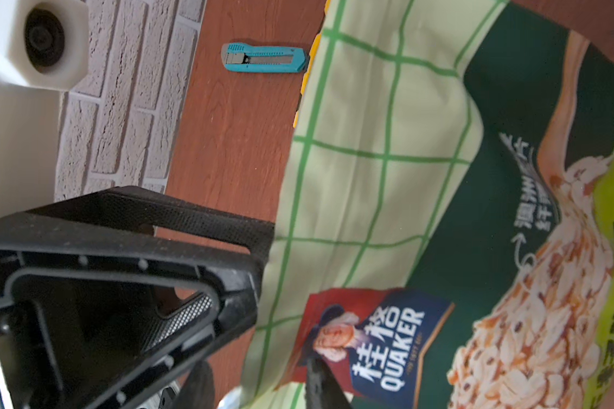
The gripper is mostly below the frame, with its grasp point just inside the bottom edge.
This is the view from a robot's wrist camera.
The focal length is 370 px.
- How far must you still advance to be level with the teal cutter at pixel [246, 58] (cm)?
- roughly 40.9 cm
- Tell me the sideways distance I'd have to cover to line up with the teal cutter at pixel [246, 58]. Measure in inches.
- left by 1.0 in
